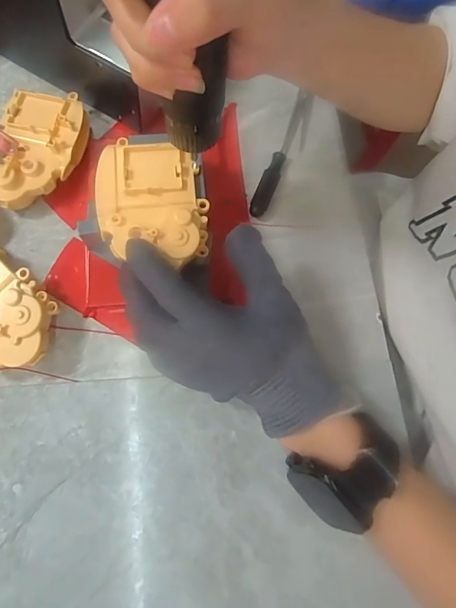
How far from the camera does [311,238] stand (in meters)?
0.342

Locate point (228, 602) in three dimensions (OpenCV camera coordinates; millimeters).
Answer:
(-5, 176, 305)

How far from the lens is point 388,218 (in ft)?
1.290

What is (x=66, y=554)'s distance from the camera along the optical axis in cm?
29.5

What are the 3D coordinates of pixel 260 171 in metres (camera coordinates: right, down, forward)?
(0.025, -0.116, 0.343)

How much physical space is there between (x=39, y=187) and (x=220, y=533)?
10.54 inches

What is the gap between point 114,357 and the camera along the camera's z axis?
0.313 metres

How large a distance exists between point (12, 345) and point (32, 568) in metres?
0.138

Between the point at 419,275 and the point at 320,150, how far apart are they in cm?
12.9

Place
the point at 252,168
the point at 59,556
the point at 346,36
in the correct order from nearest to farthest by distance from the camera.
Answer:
the point at 346,36, the point at 59,556, the point at 252,168

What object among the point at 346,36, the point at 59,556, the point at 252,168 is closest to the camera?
the point at 346,36

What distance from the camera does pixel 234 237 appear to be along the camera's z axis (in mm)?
263

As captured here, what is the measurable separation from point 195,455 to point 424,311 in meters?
0.203

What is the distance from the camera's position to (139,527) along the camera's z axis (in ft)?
0.991

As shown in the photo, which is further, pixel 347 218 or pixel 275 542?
pixel 347 218

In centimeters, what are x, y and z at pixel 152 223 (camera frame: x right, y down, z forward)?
(-5.2, -5.7, 27.0)

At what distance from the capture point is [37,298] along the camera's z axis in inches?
11.06

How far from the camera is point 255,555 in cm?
31.0

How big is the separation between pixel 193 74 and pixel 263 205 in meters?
0.175

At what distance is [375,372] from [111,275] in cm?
20.4

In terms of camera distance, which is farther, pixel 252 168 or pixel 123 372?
pixel 252 168

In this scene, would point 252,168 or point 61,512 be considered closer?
point 61,512

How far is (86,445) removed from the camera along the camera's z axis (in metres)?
0.304
